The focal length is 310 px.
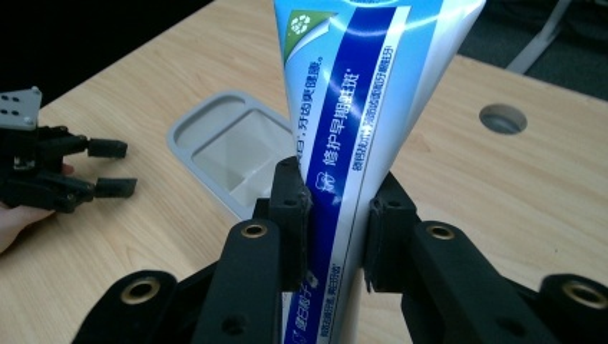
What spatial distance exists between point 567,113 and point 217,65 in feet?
1.512

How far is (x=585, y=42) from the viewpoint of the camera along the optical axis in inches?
54.86

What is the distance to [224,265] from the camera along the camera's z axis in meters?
0.062

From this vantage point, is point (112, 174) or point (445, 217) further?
point (112, 174)

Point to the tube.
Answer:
[359,135]

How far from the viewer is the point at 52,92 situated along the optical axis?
2.558 ft

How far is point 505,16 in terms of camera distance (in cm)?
156.1

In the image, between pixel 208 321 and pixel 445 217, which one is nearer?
pixel 208 321

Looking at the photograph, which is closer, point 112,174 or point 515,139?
point 515,139

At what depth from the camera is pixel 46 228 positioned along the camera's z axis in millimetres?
343

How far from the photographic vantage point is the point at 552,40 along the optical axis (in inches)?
54.75

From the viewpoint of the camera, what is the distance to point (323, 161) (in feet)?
0.272

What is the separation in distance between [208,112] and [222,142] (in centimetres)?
3.2

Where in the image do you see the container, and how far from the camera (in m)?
(221, 154), 0.249 m

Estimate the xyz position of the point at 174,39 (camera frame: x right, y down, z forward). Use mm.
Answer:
(-221, -230, 532)

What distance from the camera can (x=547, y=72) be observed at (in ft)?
4.298

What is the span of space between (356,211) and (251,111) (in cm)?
18.6

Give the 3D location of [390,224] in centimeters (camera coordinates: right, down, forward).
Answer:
(2.2, 1.3, 7.7)
